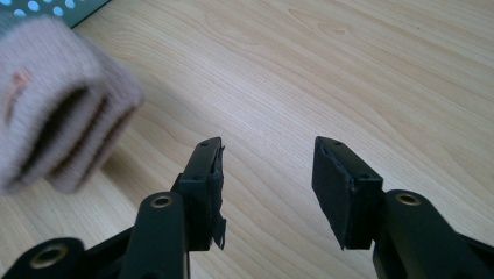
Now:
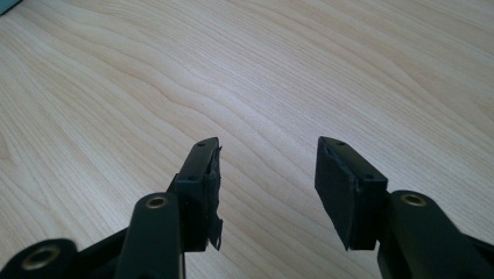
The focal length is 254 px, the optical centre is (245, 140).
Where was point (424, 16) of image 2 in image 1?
[402, 69]
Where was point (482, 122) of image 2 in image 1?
[452, 167]
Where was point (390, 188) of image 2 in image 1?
hidden
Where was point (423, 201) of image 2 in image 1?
on the gripper
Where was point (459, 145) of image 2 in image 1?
[431, 188]
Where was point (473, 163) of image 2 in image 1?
[443, 205]
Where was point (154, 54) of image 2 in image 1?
[163, 97]
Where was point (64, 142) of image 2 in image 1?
hidden
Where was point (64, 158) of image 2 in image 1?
[80, 191]
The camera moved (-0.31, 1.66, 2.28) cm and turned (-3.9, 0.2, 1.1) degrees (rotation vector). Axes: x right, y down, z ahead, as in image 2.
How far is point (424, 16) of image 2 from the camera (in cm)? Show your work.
Same point in image 1: (402, 69)
Lens distortion: small
Without the rotation = (402, 69) rotated by (3.9, -0.2, -1.1) degrees = (403, 47)
Disparity in y = 47 - 16 = 31 px
Pixels from centre = 47 - 140 = -93 px
Depth = (focal length · move down - pixels from centre · move ahead) / disparity = (254 · 1.66 - (-93) · 2.28) / 31 = (421.64 - (-212.04)) / 31 = 633.68 / 31 = 20.4 cm
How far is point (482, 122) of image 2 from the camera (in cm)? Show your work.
Same point in image 1: (452, 167)
Lens distortion: small
Without the rotation = (452, 167) rotated by (3.9, -0.2, -1.1) degrees = (450, 146)
Disparity in x = 450 - 482 = -32 px
Pixels from centre = 450 - 245 = 205 px
Depth = (focal length · move right - pixels from centre · move ahead) / disparity = (254 · (-0.31) - 205 · 2.28) / (-32) = (-78.74 - 467.4) / (-32) = -546.14 / (-32) = 17.1 cm
